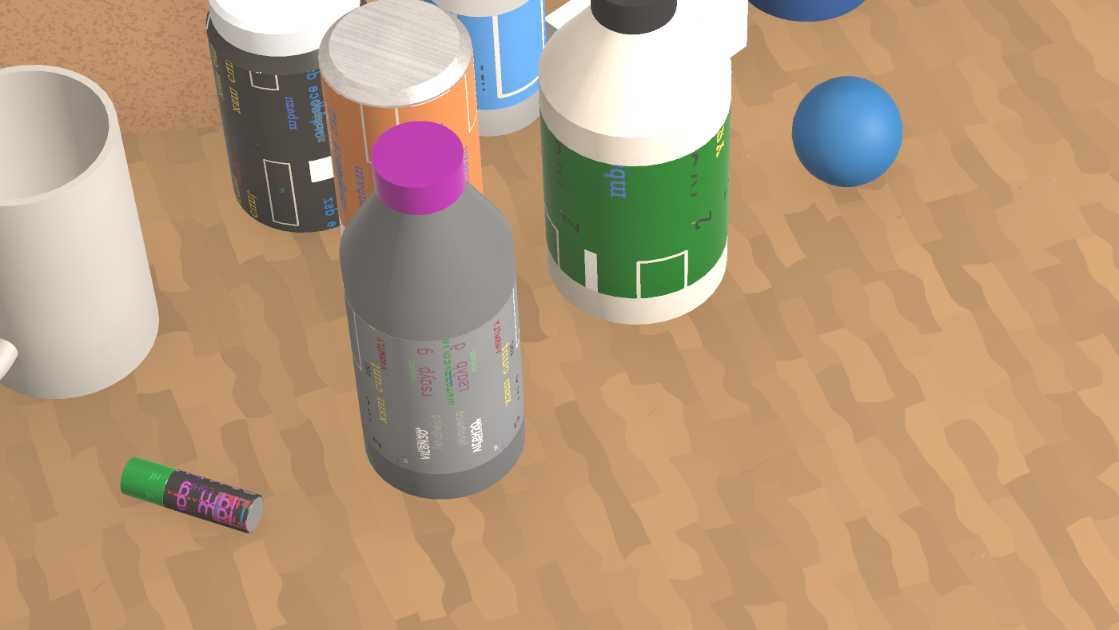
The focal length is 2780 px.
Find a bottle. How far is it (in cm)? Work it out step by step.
Pixel: (433, 320)
Edges: (348, 320), (517, 299)
Apparent span = sqrt((517 - 348)^2 + (320 - 299)^2) = 170 px
True span ≈ 5.7 cm
Distance = focal length * true span / apparent span = 2780 * 5.7 / 170 = 93.2 cm
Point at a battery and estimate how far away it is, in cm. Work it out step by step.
Pixel: (192, 494)
Edges: (122, 473), (260, 516)
Apparent span = sqrt((260 - 122)^2 + (516 - 473)^2) = 145 px
True span ≈ 5.2 cm
Distance = focal length * true span / apparent span = 2780 * 5.2 / 145 = 99.7 cm
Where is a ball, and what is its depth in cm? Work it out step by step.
Pixel: (847, 131)
Edges: (847, 76), (847, 186)
Apparent span = 186 - 76 = 110 px
True span ≈ 4.2 cm
Distance = focal length * true span / apparent span = 2780 * 4.2 / 110 = 106.1 cm
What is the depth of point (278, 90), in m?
1.013
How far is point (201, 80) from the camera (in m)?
1.098
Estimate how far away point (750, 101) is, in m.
1.118
